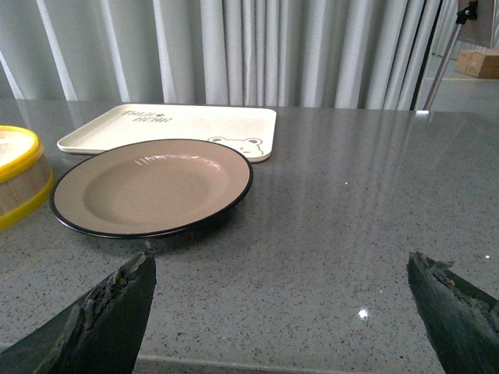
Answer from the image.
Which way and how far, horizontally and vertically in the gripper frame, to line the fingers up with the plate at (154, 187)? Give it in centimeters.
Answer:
13.0 cm left, then 12.5 cm down.
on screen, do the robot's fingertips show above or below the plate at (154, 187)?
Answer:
Below.
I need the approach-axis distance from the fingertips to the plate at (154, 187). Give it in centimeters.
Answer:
26.9 cm.
